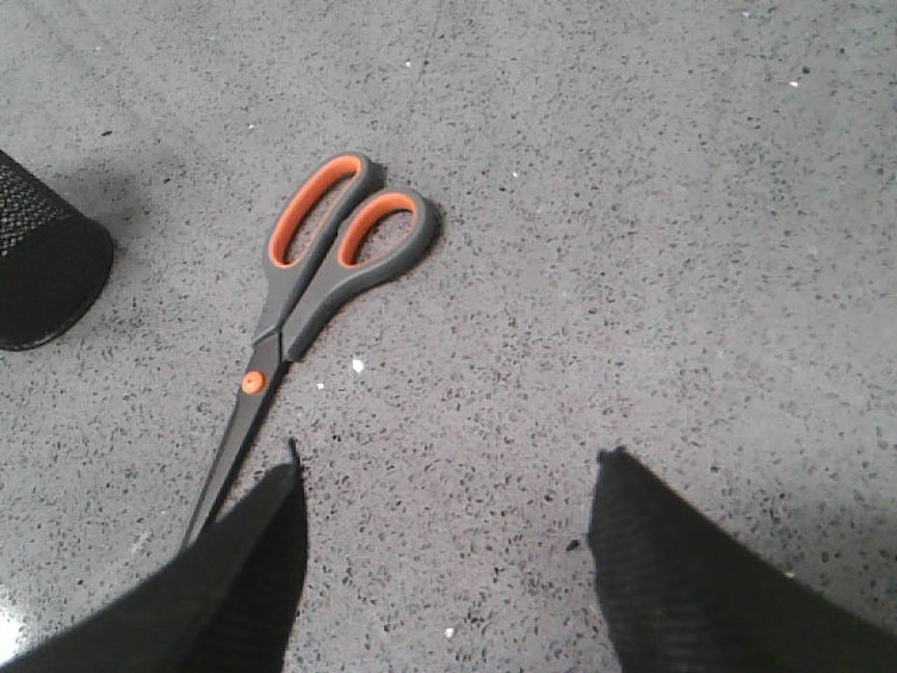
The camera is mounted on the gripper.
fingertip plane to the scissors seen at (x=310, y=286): 19.1cm
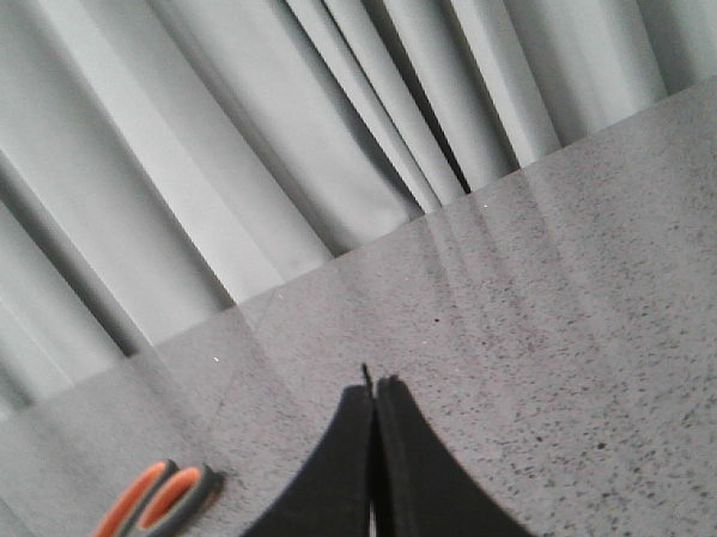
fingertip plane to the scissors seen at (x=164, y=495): 18.0cm
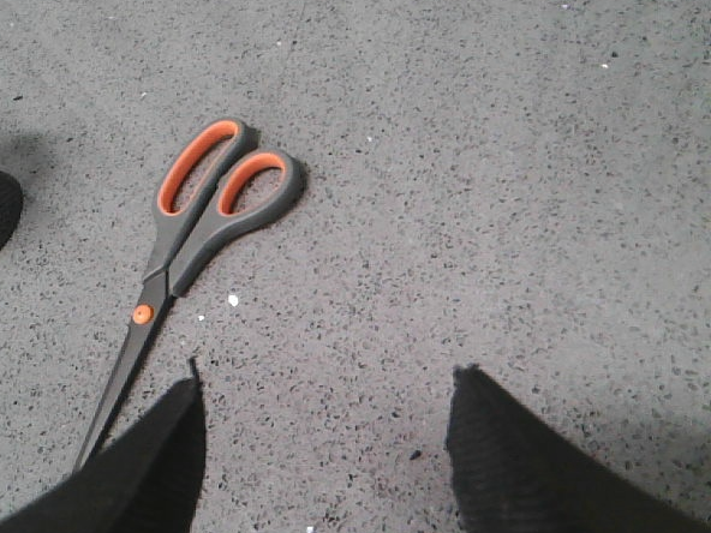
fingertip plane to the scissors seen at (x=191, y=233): 19.0cm
